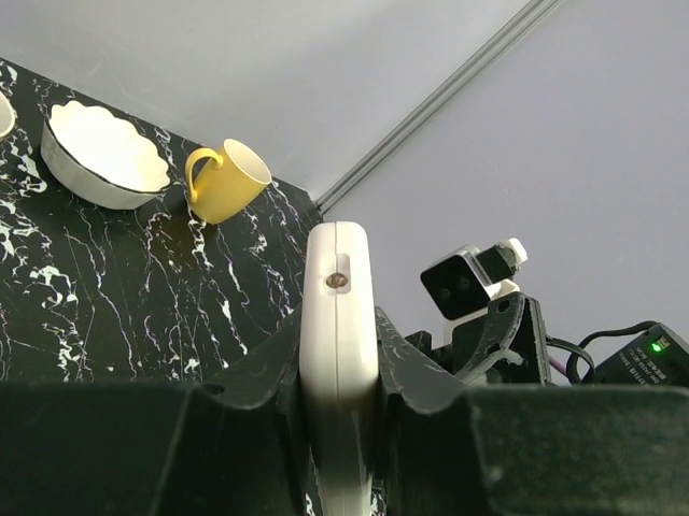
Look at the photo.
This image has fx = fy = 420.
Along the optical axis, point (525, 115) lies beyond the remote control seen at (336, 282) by 70 cm.
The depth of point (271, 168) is 86 cm.
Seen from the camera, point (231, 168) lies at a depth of 54 cm.
